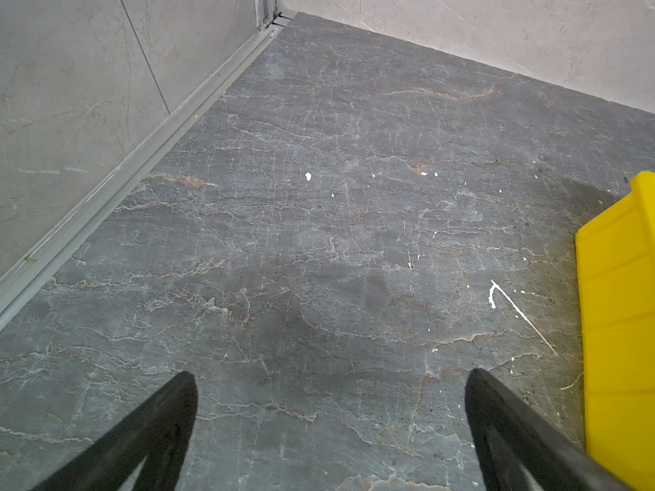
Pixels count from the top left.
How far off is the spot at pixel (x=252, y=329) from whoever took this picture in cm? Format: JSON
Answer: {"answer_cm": 21.1}
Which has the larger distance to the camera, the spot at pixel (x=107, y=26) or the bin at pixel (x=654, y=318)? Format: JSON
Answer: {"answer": "spot at pixel (x=107, y=26)"}
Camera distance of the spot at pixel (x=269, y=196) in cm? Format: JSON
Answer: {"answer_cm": 27.2}
